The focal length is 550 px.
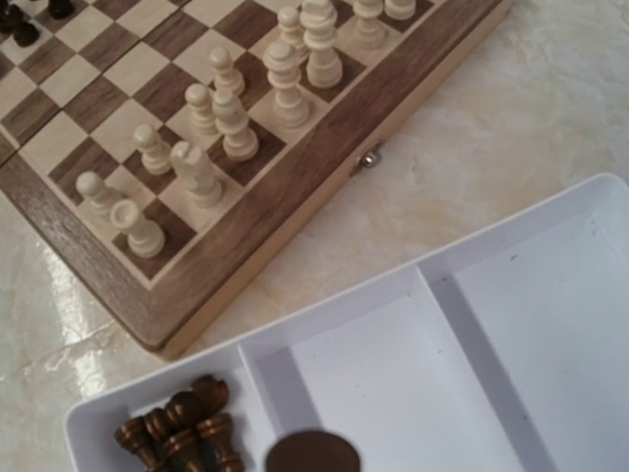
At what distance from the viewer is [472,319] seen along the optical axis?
0.803ft

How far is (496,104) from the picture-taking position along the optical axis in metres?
0.293

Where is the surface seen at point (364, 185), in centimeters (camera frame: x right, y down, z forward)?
(2.5, -2.6, 27.9)

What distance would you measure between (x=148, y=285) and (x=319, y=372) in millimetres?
86

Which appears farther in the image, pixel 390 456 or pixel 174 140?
pixel 174 140

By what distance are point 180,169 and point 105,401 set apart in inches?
4.06

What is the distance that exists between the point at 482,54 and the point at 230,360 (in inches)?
8.76

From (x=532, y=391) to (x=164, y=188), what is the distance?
19.4cm

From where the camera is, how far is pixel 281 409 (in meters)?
0.236

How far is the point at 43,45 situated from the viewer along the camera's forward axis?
1.023ft

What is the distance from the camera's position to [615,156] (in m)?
0.274

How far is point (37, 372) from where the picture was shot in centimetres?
25.5

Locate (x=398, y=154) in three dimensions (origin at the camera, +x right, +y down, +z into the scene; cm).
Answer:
(4.4, -4.2, 28.5)

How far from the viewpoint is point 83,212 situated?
0.259 meters

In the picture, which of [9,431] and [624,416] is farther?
[9,431]

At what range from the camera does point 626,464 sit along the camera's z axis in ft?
0.695

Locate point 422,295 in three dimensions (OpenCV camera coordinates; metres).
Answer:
(0.046, 0.025, 0.232)

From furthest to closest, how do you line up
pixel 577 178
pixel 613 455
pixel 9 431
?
pixel 577 178 > pixel 9 431 > pixel 613 455

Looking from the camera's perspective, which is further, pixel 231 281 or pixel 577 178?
pixel 577 178

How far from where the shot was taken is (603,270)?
247 mm

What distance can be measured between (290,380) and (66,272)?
0.436ft

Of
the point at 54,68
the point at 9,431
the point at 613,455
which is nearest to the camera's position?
the point at 613,455

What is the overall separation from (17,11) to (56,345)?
0.665ft
